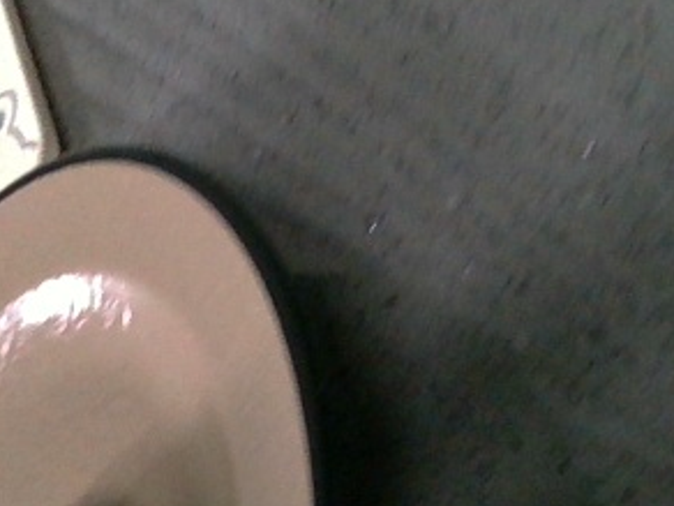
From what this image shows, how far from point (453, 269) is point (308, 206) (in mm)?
54

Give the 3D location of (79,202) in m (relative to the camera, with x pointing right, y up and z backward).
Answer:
(-0.066, 0.013, -0.231)

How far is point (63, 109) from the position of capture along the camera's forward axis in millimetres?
363

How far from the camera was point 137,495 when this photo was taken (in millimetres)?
214

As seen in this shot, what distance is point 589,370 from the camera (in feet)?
0.58

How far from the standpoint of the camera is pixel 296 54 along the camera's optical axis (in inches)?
10.80

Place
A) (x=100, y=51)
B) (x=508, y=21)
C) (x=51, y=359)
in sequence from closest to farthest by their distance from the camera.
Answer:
(x=508, y=21)
(x=51, y=359)
(x=100, y=51)

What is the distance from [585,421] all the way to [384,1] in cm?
13.3

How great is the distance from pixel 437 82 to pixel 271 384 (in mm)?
100

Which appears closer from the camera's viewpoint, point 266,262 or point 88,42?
point 266,262

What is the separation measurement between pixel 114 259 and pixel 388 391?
7.5 cm

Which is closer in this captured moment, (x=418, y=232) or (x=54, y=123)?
(x=418, y=232)

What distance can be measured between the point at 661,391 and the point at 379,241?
0.258 feet

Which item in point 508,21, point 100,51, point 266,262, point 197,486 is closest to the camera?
point 266,262

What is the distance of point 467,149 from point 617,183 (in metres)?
0.04

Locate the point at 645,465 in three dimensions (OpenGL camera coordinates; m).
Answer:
(0.052, -0.037, -0.164)

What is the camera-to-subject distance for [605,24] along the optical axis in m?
0.21

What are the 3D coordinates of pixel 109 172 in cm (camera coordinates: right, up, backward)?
(-5.6, 2.0, -22.1)

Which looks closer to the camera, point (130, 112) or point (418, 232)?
point (418, 232)

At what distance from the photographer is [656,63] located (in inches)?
7.63

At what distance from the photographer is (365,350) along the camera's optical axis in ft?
0.70

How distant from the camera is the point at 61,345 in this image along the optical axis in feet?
0.81

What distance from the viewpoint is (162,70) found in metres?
0.32
